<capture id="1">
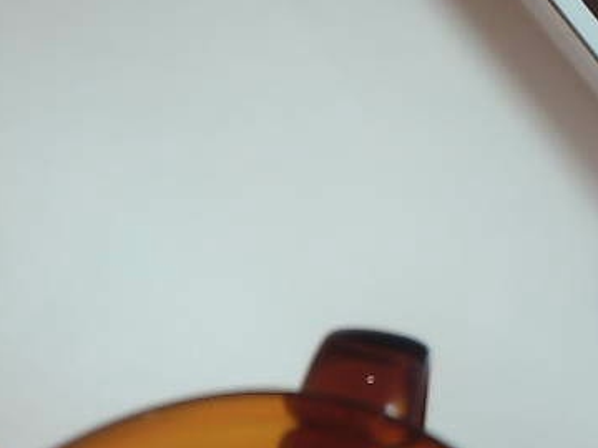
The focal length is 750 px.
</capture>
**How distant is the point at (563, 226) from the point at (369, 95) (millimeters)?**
132 mm

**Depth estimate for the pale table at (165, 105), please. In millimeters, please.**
308 mm

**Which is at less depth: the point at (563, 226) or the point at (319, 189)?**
the point at (319, 189)

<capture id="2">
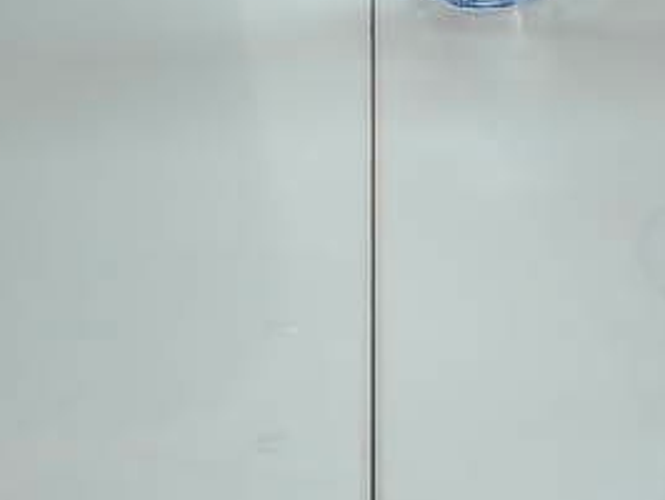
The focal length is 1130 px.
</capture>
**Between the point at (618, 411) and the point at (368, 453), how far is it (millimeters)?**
61 mm

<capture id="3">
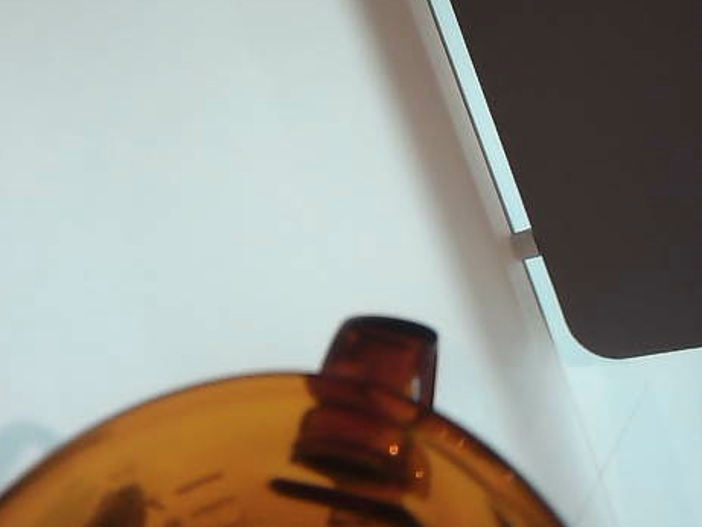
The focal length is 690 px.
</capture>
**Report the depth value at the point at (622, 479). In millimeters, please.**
602 mm

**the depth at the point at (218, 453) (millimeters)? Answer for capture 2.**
270 mm

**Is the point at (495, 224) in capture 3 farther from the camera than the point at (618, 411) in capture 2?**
yes

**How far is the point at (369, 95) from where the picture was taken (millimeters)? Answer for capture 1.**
372 mm

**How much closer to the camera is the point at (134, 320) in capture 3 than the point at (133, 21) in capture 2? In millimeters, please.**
182 mm

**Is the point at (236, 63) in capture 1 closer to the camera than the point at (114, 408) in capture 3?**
no

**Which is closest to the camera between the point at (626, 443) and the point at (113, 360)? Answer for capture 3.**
the point at (113, 360)

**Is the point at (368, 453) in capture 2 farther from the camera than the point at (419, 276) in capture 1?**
no

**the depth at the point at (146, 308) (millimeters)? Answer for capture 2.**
315 mm

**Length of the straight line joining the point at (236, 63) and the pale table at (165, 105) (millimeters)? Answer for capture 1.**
45 mm

